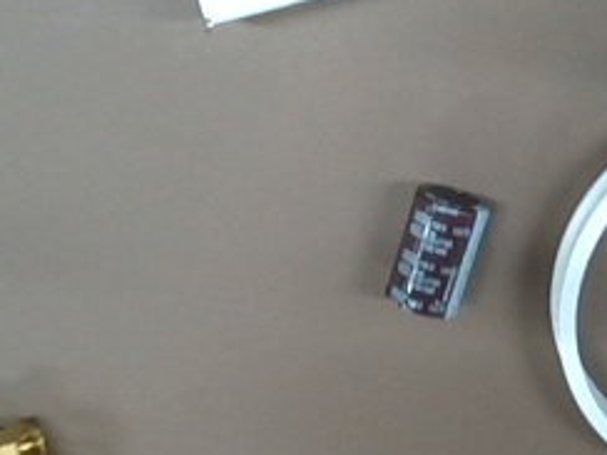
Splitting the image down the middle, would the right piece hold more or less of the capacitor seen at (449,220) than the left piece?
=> more
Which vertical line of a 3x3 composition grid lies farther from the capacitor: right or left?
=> left
